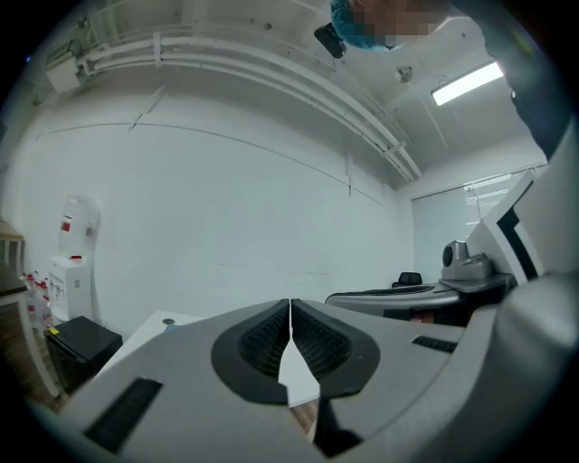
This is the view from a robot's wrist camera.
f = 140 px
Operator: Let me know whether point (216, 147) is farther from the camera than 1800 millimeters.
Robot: No.
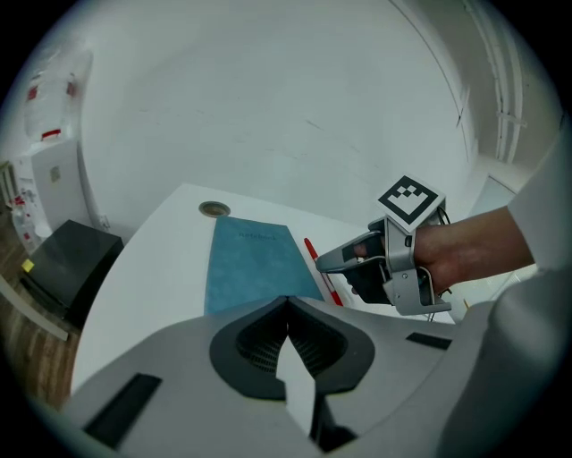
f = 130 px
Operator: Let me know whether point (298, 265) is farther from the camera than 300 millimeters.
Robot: No.
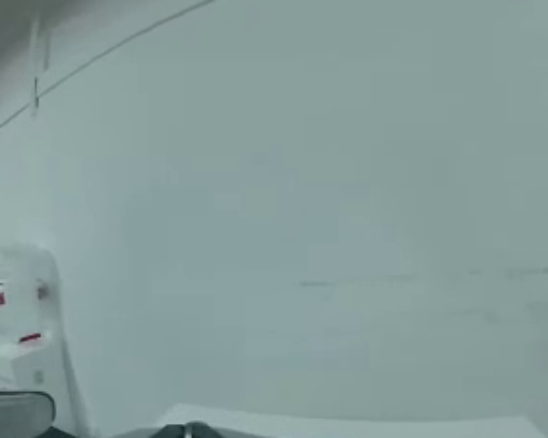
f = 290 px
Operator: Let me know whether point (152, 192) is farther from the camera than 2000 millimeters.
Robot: No.
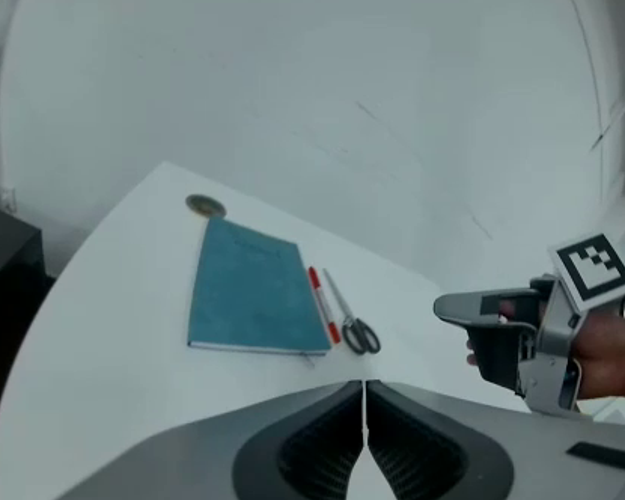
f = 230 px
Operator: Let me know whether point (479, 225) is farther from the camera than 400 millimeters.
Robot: Yes.
